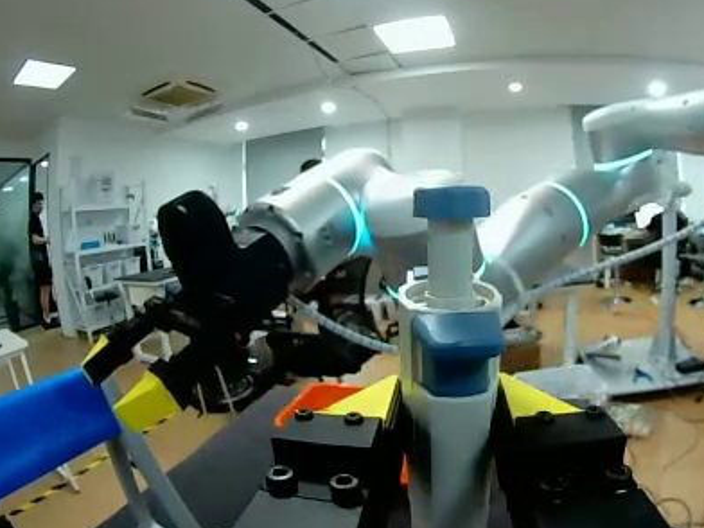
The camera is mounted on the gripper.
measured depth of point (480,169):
4.81 meters
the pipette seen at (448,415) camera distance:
0.09 meters
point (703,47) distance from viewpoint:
1.94 meters
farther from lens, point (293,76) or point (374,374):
Point (293,76)
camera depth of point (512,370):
2.05 meters
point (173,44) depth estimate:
2.53 meters
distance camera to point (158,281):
2.87 meters
